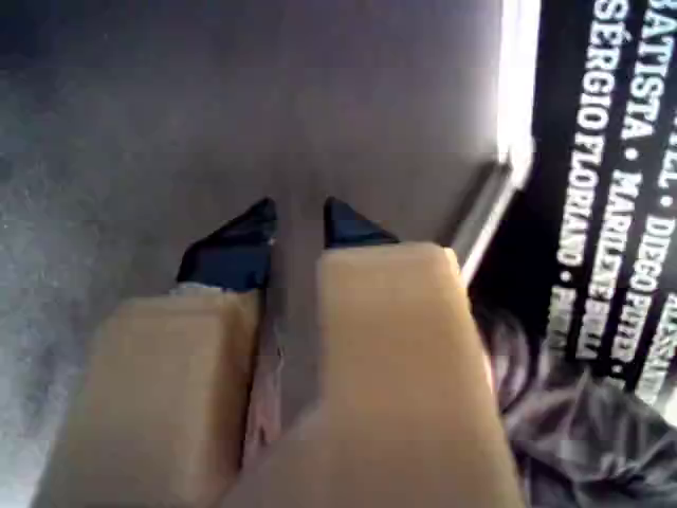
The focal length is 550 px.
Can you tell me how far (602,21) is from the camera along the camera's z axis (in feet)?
1.624

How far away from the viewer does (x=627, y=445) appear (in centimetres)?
67.0

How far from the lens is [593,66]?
523 mm

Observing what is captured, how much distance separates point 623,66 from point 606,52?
2.1 centimetres

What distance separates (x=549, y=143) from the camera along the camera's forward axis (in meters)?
0.595

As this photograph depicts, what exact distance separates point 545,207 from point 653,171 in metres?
0.123

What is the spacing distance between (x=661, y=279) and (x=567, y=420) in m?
0.206

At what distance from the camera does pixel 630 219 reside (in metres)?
0.609

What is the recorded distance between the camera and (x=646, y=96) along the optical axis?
51.9cm

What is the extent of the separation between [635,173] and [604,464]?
1.167 feet

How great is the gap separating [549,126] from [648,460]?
42.9 cm

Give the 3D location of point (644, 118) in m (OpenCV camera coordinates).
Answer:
(0.296, -0.156, 0.532)

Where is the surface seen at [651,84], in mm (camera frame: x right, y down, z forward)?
(290, -182, 510)

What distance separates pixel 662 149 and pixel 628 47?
11.2cm

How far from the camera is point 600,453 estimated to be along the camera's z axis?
2.193 ft

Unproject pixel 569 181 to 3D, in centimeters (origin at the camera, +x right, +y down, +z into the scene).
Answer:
(25.4, -10.7, 61.4)

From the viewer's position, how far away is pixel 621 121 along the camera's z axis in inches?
21.43

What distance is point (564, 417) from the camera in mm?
683
